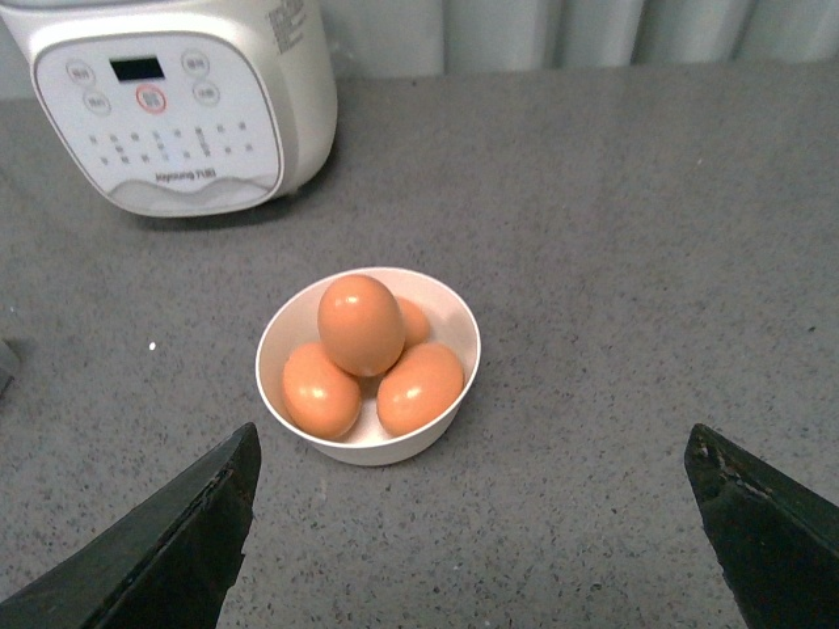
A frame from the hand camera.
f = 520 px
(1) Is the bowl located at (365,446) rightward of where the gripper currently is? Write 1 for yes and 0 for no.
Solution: 0
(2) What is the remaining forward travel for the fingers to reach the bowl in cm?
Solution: That'd be 10.5 centimeters.
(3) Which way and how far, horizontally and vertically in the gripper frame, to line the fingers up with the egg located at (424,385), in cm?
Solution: It's 0.7 centimeters left and 9.0 centimeters down.
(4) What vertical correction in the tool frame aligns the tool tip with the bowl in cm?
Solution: Looks like 10.2 centimeters down.
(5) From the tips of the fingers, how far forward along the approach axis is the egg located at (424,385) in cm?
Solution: Estimated 13.6 centimeters.
